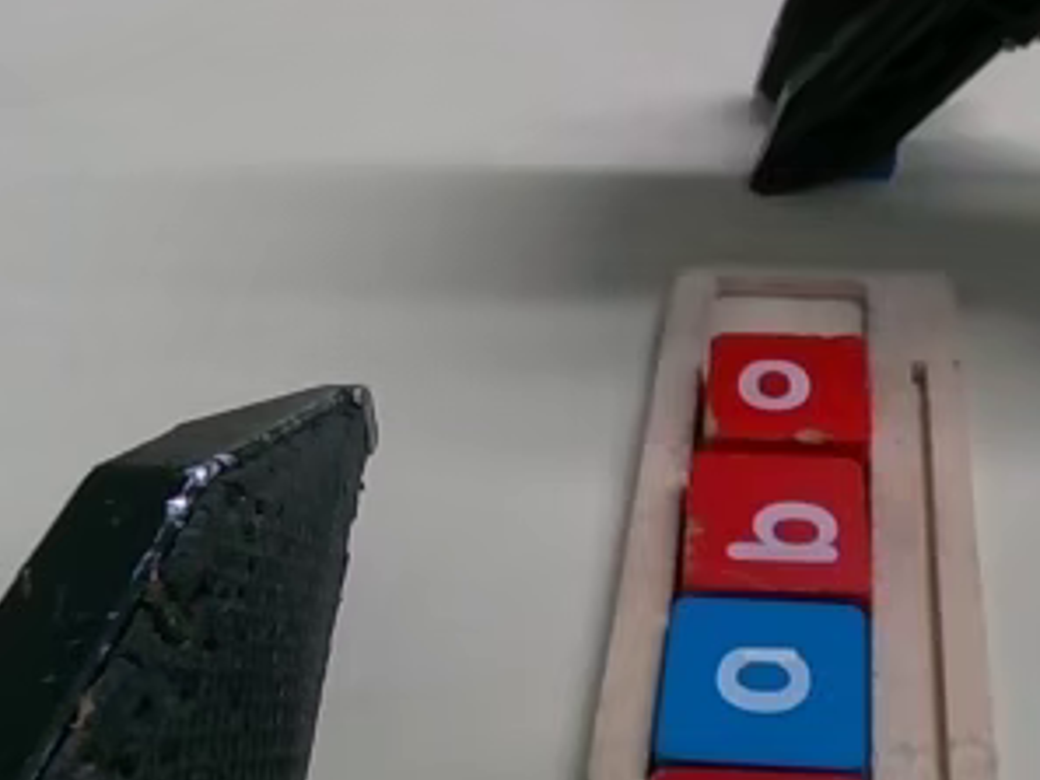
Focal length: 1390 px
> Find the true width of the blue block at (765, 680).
3.1 centimetres
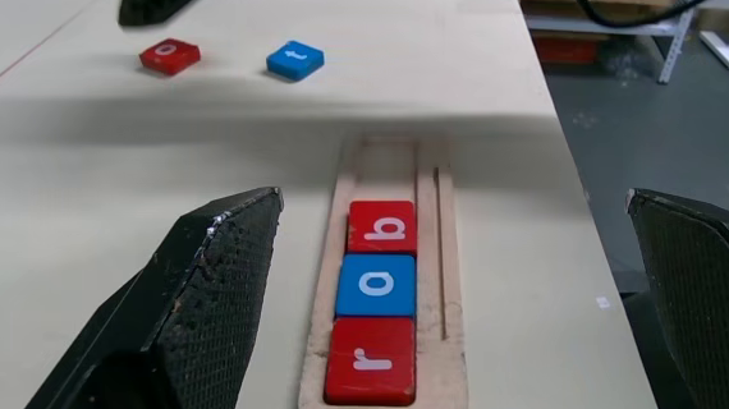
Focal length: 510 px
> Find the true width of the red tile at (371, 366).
3.1 centimetres
